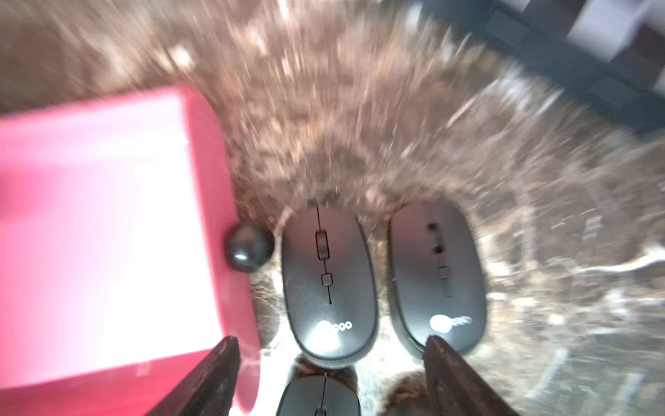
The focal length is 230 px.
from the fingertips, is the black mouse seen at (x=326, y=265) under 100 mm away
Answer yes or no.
Yes
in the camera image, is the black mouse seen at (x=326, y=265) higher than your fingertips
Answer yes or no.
Yes
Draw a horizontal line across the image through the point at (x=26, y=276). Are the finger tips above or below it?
Below
